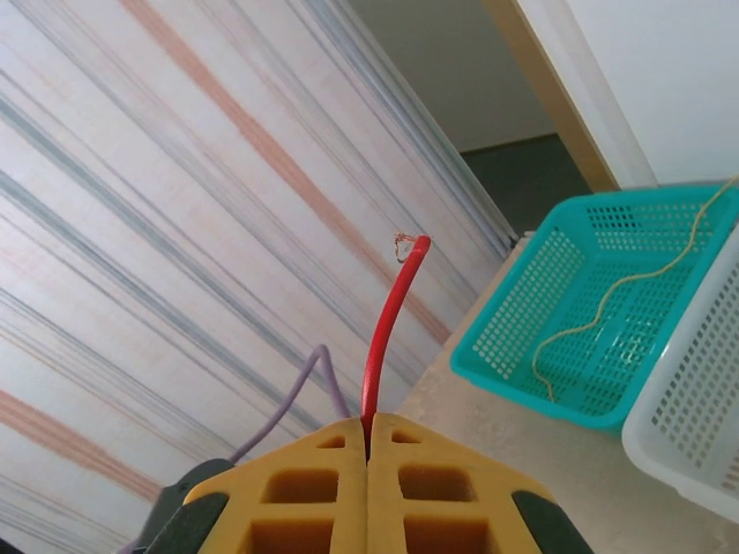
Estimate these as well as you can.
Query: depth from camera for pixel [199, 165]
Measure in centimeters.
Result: About 69.6 cm.
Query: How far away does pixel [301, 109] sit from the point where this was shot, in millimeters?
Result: Around 762 mm.
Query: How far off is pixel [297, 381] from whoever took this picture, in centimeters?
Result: I'd estimate 80.0 cm.
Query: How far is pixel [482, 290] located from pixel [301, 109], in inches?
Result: The distance is about 20.6 in.
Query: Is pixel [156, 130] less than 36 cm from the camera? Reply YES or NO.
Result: NO
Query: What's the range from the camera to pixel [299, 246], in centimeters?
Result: Around 78.4 cm.
